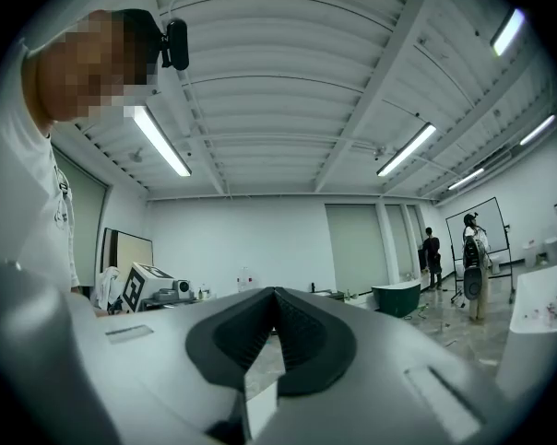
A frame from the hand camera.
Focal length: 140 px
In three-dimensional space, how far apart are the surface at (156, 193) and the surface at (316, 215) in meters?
Roughly 3.87 m
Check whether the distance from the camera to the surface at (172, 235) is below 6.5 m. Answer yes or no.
Yes
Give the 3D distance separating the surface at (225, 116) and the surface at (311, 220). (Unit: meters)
Roughly 2.42 m
